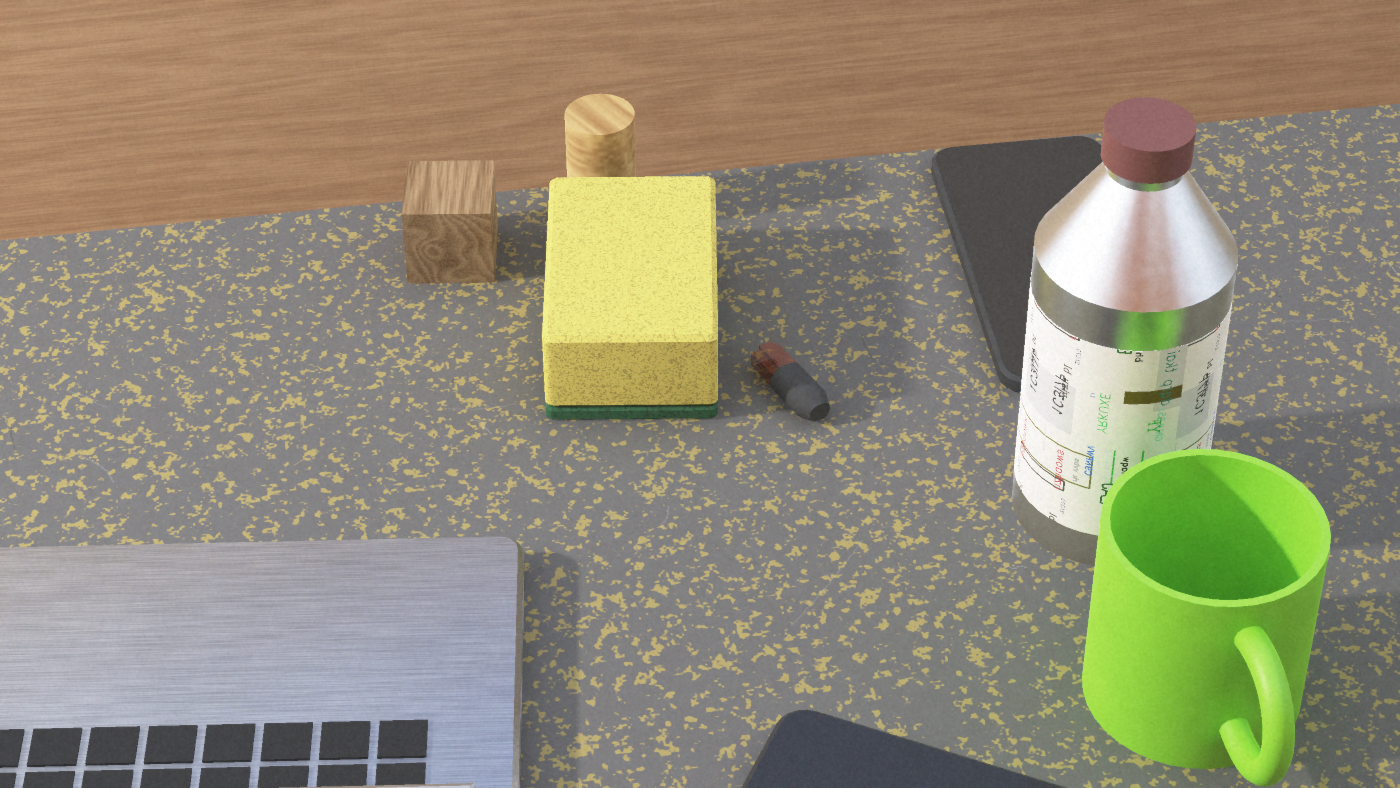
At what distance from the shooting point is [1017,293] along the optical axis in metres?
1.175

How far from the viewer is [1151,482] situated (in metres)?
1.006

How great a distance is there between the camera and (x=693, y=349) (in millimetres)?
1109

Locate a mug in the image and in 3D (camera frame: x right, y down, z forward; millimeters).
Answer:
(1199, 650), at (159, 82, 965)

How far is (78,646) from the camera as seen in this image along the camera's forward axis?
3.375ft

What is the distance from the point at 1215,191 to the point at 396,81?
21.00 inches

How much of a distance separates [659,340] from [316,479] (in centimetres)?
13.5

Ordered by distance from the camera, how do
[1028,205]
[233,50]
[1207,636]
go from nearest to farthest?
1. [1207,636]
2. [1028,205]
3. [233,50]

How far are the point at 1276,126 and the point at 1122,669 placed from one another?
361 millimetres

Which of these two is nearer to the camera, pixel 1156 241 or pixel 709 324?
pixel 1156 241

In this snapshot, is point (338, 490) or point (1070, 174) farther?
point (1070, 174)

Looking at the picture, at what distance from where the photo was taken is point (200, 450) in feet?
3.677

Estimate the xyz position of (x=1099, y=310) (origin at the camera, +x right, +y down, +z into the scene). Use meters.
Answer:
(0.132, -0.028, 0.999)

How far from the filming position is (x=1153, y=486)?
1.008 m

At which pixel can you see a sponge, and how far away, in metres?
(631,298), 1.123 metres

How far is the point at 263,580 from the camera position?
1.052 m

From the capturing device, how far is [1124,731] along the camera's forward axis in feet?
3.297

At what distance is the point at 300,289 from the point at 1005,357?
0.278 m

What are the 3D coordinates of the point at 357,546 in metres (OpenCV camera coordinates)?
(-0.120, 0.054, 1.065)
